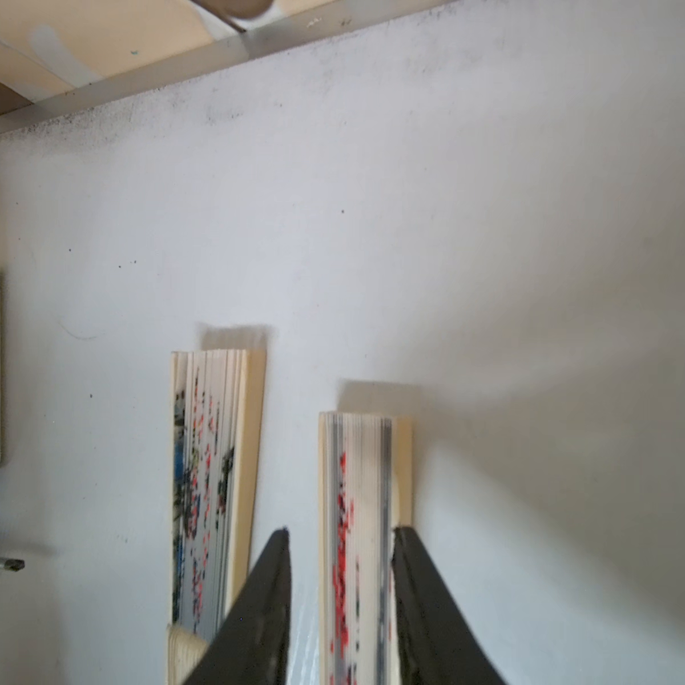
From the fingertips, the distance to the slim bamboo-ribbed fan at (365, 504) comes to 0.03 metres.
